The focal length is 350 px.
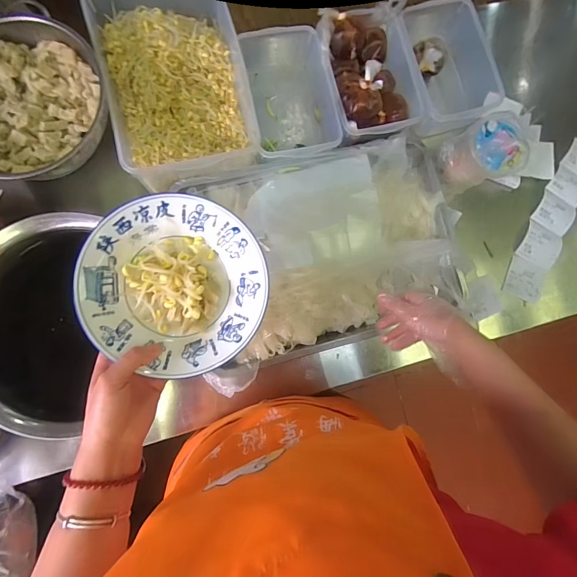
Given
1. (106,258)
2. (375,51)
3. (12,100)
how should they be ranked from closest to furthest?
(106,258) → (12,100) → (375,51)

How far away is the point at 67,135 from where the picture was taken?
56.0 centimetres

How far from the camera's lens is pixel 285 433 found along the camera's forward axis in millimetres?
380

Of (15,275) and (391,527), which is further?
(15,275)

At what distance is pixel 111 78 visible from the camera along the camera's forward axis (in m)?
0.57

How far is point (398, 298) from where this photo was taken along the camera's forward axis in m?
0.51

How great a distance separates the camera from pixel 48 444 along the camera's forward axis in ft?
2.03

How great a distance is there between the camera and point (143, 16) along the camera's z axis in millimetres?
577

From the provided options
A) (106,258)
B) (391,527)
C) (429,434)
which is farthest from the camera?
(429,434)

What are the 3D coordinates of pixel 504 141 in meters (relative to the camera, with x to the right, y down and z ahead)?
(0.333, -0.226, 0.541)

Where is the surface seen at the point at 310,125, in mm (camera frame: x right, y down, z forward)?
(43, -317, 683)

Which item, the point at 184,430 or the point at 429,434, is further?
the point at 429,434

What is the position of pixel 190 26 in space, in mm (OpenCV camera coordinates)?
(-164, -436, 585)

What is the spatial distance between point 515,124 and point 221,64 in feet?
1.63

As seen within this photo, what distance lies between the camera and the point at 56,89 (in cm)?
55.6

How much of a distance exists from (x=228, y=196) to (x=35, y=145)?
0.985 ft

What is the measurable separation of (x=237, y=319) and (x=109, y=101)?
1.284 ft

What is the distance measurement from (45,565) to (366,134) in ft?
2.34

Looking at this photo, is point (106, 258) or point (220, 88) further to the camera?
point (220, 88)

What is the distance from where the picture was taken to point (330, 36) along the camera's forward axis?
0.59 metres

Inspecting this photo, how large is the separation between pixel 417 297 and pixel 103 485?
44.0 centimetres

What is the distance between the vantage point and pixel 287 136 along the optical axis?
28.03 inches

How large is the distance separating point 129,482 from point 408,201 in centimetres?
58.8
